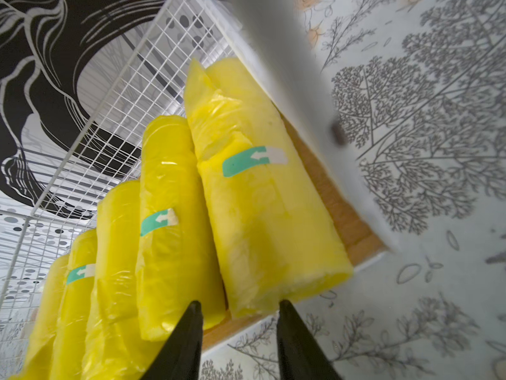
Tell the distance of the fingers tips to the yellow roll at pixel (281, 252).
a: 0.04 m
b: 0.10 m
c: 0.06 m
a
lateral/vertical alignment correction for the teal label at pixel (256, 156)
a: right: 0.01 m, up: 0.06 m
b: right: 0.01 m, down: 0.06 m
a
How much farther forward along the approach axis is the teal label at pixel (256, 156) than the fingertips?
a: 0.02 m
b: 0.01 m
a
